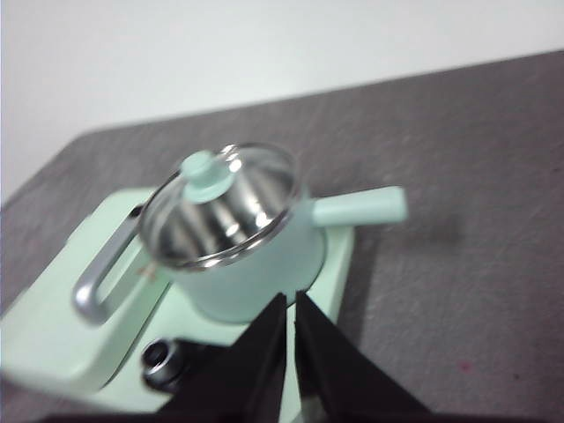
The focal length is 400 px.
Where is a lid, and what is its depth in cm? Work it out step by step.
Position in the image: (227, 200)
Edges: (148, 251), (290, 156)
Apparent size = sqrt((290 - 148)^2 + (251 - 156)^2) = 171 px
Real size: about 15.0 cm
Distance from the camera = focal length * real size / apparent size = 400 * 15.0 / 171 = 35.1 cm
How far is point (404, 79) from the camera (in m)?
0.695
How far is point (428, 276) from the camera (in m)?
0.397
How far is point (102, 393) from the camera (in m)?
0.354
